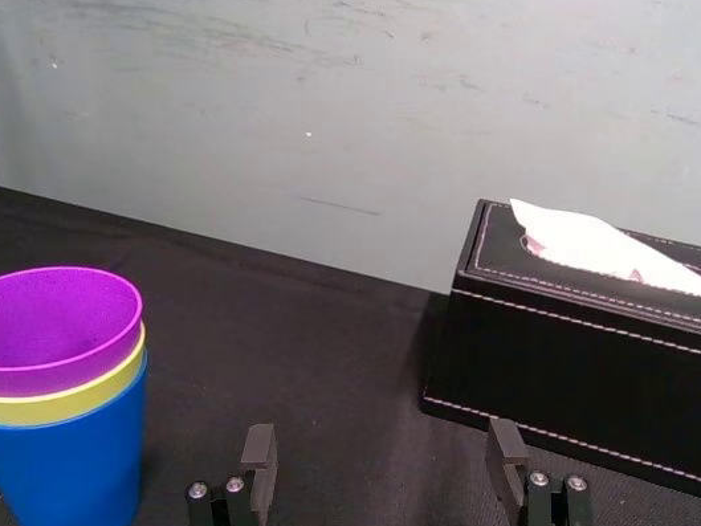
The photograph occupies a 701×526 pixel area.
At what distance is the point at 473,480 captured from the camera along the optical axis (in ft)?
0.876

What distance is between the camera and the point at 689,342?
9.45 inches

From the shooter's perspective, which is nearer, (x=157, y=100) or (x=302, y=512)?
(x=302, y=512)

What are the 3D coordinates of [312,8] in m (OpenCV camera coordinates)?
(-0.046, -0.302, 0.625)

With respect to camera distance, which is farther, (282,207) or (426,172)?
(282,207)

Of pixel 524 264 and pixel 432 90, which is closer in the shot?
pixel 524 264

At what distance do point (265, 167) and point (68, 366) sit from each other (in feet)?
1.950

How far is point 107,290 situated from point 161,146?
0.618 meters

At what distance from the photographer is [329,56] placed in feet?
2.103

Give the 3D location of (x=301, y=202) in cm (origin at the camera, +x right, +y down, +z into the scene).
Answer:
(-6.9, -8.5, 73.4)

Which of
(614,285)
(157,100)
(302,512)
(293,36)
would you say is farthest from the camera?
(157,100)

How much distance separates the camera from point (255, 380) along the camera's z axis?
1.033 ft

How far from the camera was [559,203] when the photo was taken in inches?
24.72

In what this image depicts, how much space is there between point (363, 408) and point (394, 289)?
146 mm

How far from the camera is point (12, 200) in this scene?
500mm

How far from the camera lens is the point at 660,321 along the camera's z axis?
0.798 feet

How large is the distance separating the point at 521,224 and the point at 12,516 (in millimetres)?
288

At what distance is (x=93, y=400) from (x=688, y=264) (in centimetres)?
32.5

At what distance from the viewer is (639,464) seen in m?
0.277

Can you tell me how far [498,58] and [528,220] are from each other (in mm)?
353

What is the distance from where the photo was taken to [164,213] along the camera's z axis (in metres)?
0.816

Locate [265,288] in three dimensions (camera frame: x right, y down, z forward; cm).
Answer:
(-6.7, 2.0, 41.2)

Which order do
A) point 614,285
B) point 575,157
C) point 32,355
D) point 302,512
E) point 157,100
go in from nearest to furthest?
point 32,355, point 302,512, point 614,285, point 575,157, point 157,100
